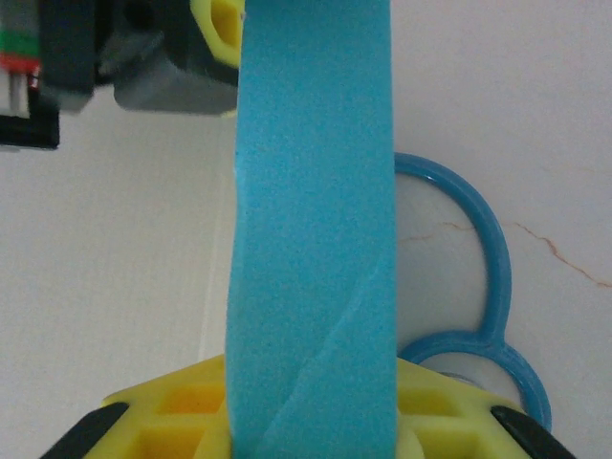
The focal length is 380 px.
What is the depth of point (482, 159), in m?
0.171
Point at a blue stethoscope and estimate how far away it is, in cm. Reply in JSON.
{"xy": [485, 343], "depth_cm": 15.7}
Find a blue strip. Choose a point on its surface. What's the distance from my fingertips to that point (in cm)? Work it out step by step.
Where the fingertips would meet: at (309, 363), depth: about 9.4 cm
Blue strip: at (311, 301), depth: about 5.6 cm
Ahead = object depth - fingertip depth = 5.6 - 9.4 = -3.8 cm
Right of the fingertips: about 0.0 cm
Down from the fingertips: about -2.3 cm
Total distance = sqrt(ahead^2 + right^2 + down^2) = sqrt((-3.8)^2 + 0.0^2 + (-2.3)^2) = 4.4 cm
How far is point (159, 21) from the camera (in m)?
0.084
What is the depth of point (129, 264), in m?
0.214
